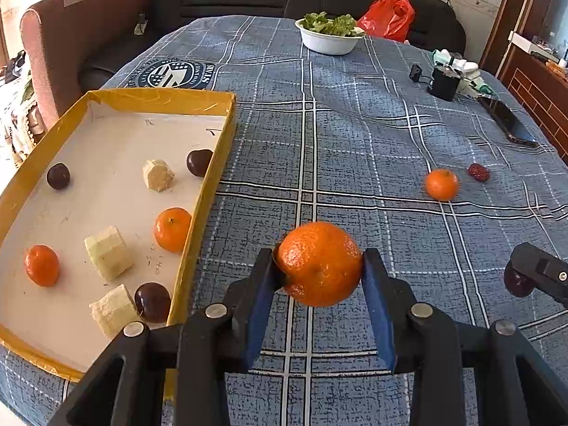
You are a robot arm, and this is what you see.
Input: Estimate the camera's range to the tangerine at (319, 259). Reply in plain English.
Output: Seen from the camera, the tangerine at (319, 259) lies at a depth of 4.2 inches.
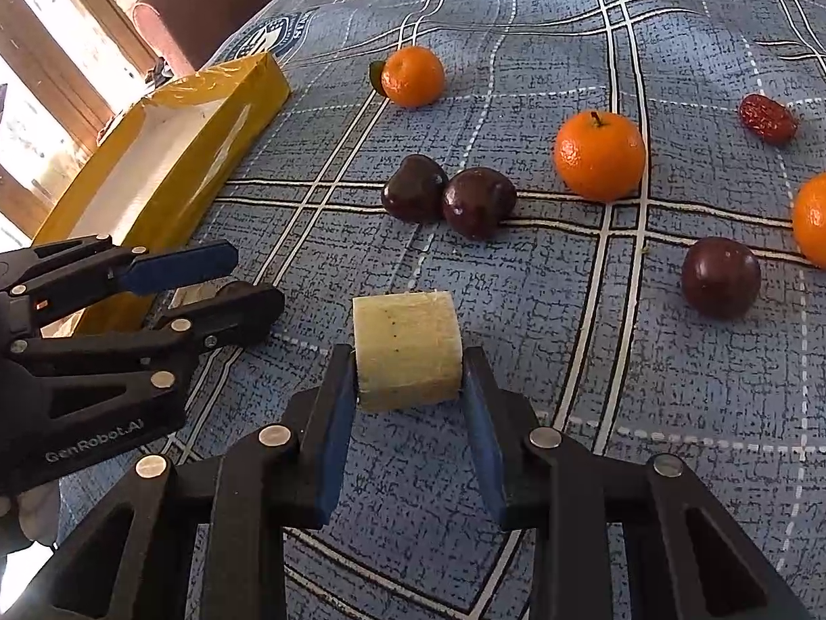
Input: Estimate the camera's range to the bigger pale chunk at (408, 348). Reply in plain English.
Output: Seen from the camera, the bigger pale chunk at (408, 348) lies at a depth of 4.5 inches.
